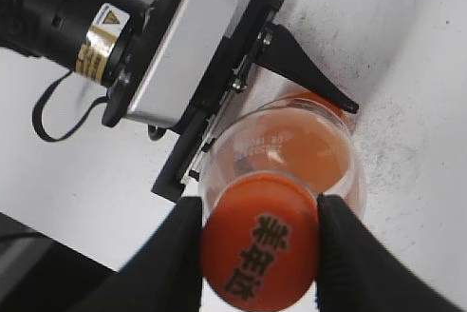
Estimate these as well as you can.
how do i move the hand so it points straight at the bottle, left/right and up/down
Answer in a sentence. You'd go 0.9 cm to the right and 0.9 cm up.
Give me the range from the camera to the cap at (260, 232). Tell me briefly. Depth: 10.4 cm.
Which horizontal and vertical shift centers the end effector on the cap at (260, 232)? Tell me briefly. 0.0 cm to the left and 1.0 cm up.
